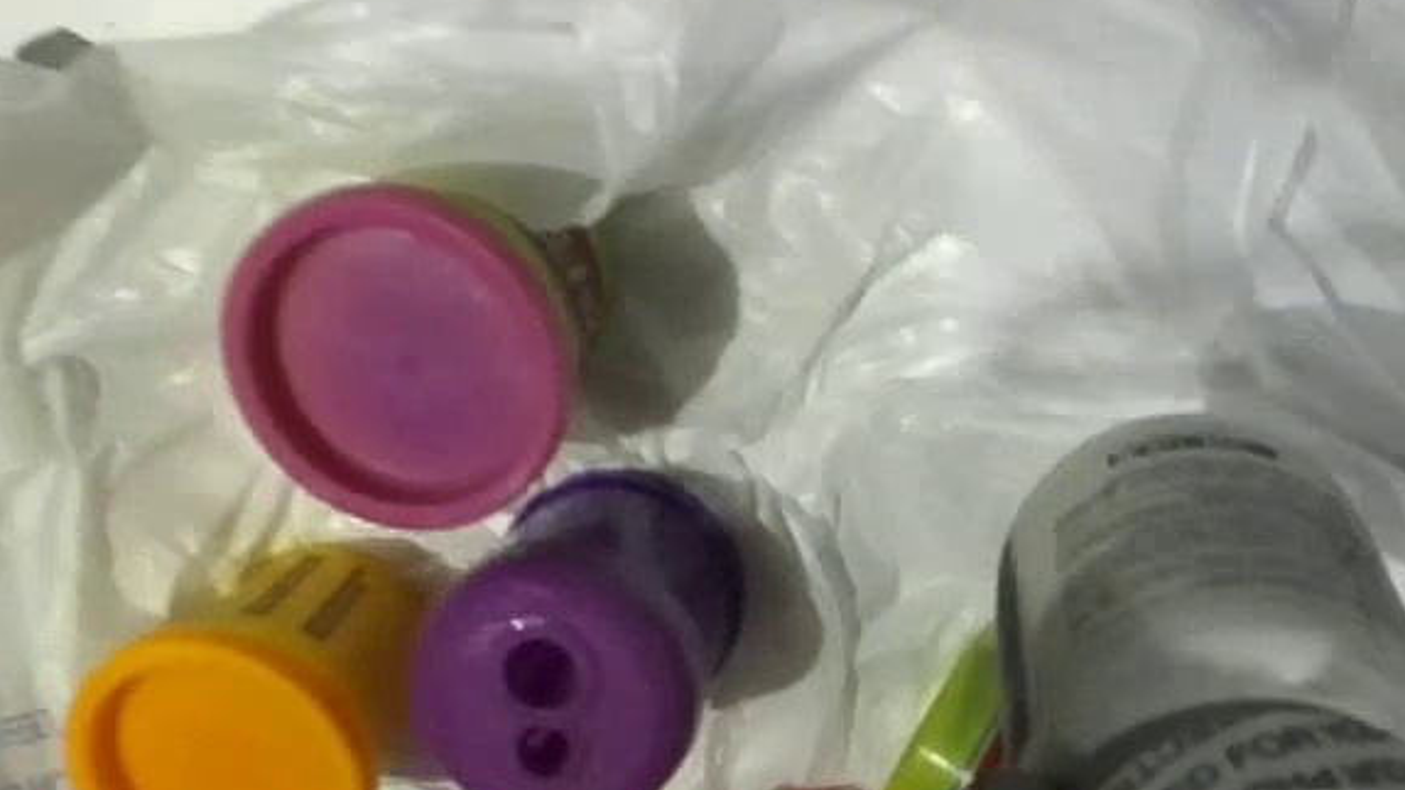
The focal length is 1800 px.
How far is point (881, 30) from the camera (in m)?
0.264
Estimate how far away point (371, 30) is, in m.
0.253
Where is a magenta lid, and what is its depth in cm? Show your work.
Location: (400, 356)
Endpoints: (269, 225), (528, 484)
Size in pixels = sqrt((528 - 269)^2 + (484 - 225)^2) = 366 px
Physical size: about 5.0 cm
Distance = focal length * physical size / size in pixels = 1800 * 5.0 / 366 = 24.6 cm
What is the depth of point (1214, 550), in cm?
19.6
